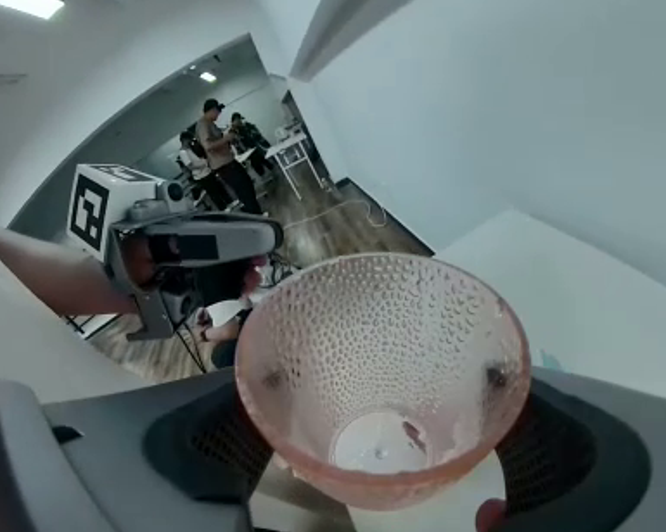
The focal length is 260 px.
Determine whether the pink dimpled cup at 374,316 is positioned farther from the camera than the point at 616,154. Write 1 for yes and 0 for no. 0
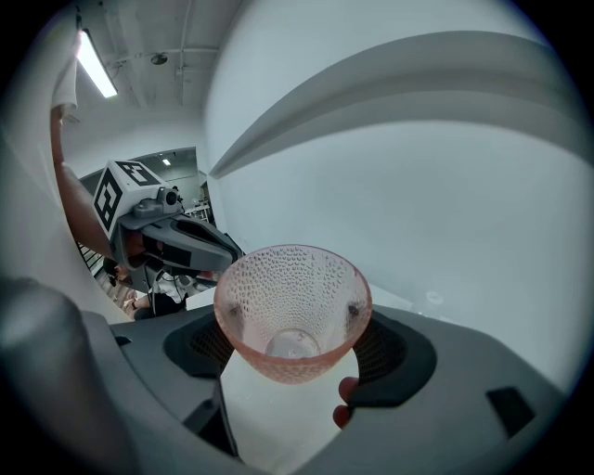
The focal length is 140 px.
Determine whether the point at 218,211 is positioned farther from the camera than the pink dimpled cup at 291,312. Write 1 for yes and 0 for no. 1
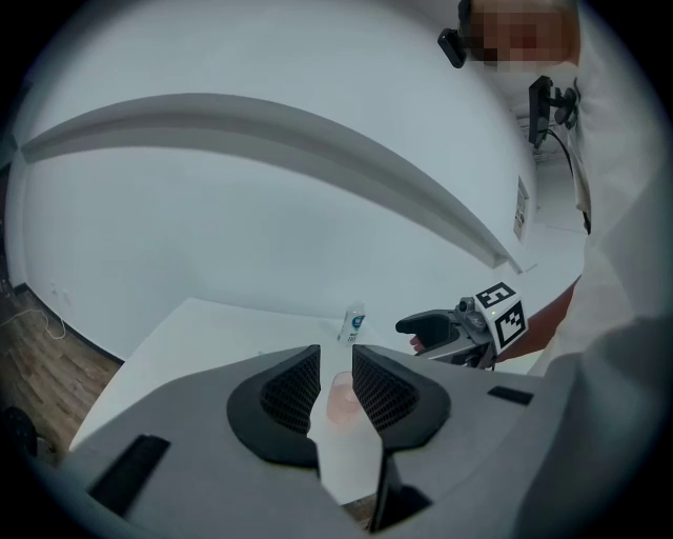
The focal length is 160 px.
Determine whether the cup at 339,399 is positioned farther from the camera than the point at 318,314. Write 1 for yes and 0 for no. 0
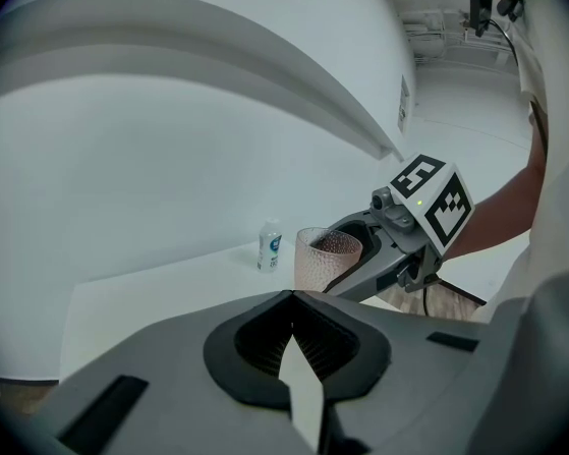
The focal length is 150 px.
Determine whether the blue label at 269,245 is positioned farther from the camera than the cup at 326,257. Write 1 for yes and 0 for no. 1
